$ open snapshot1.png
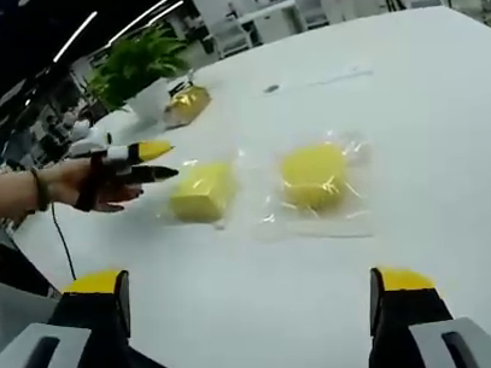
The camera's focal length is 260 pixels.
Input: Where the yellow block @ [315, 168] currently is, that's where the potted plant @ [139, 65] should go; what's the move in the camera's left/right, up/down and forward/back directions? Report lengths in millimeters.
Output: right 429 millimetres, then down 317 millimetres, then back 450 millimetres
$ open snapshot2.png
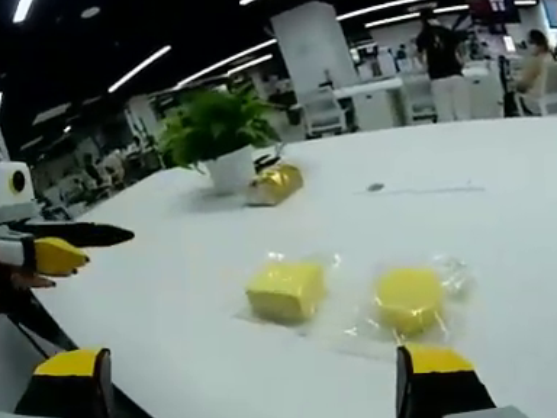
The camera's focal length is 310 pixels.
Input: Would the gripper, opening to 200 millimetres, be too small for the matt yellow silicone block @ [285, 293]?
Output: no
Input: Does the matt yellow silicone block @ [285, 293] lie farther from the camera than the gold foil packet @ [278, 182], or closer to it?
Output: closer
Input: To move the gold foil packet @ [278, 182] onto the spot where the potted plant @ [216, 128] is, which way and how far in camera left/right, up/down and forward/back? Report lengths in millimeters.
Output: left 159 millimetres, then up 156 millimetres, then forward 58 millimetres
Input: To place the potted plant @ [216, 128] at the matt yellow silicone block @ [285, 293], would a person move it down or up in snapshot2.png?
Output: down
